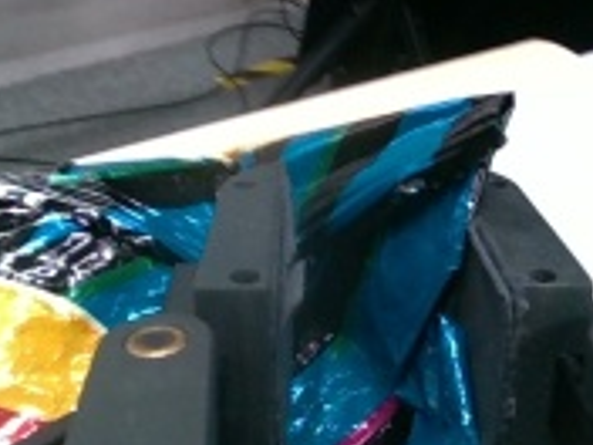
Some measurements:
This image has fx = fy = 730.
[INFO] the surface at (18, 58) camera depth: 157.8 cm
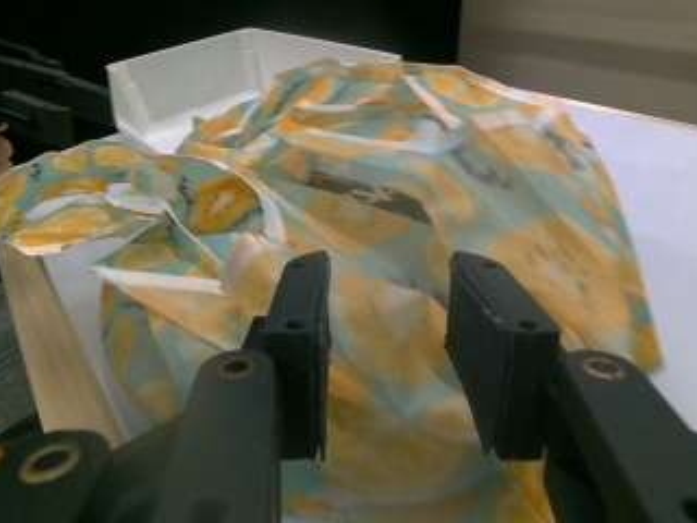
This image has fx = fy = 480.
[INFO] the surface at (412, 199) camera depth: 17.8 cm
